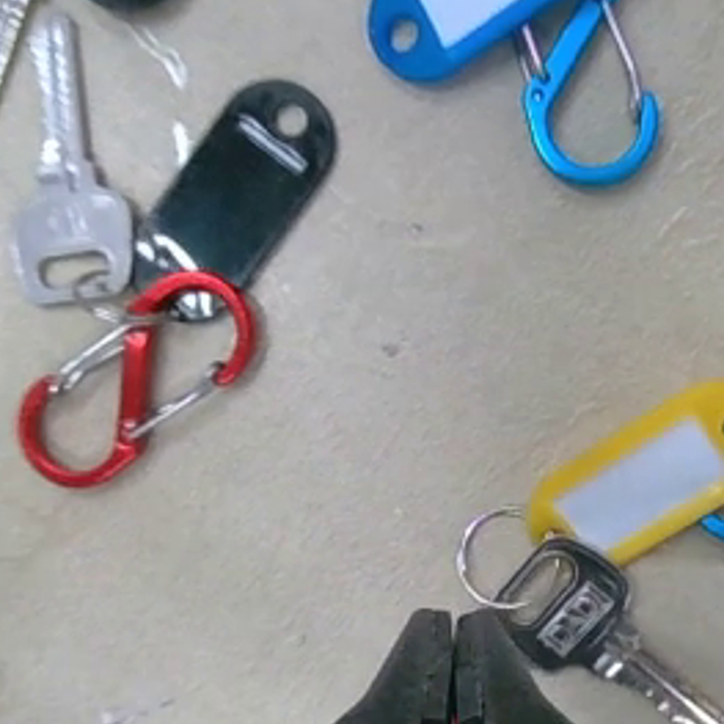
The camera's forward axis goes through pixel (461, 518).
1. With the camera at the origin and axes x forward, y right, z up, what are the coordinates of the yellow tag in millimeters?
(191, 42, 12)
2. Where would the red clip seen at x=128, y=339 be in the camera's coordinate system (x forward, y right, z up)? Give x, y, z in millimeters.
(198, -61, 33)
